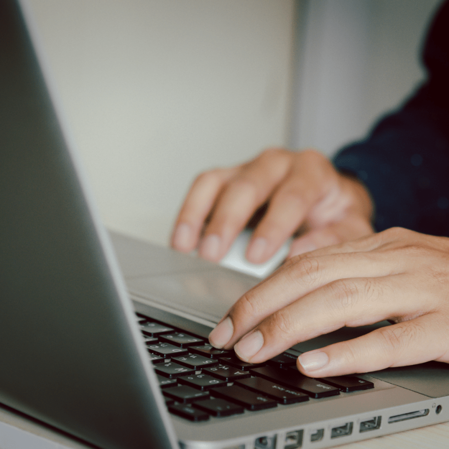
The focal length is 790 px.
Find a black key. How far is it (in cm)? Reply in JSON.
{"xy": [296, 381], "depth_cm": 35.3}
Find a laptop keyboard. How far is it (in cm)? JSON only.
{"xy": [228, 376], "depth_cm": 34.9}
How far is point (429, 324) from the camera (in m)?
0.390
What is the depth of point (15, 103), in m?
0.266
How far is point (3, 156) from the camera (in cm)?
27.6
